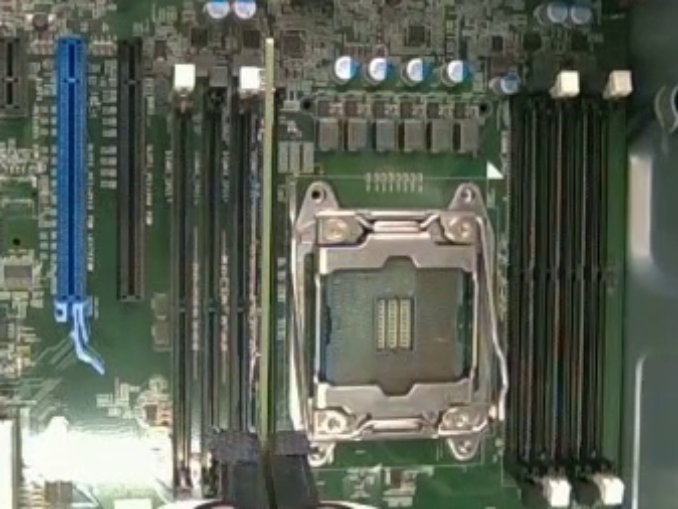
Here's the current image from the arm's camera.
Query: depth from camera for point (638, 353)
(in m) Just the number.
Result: 0.320
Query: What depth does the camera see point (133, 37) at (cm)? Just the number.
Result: 26.8
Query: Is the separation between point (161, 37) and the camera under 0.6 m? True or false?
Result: true
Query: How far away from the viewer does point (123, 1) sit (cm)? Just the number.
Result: 27.0
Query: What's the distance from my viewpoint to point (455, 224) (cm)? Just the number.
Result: 30.0
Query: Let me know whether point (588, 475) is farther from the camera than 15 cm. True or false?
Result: true
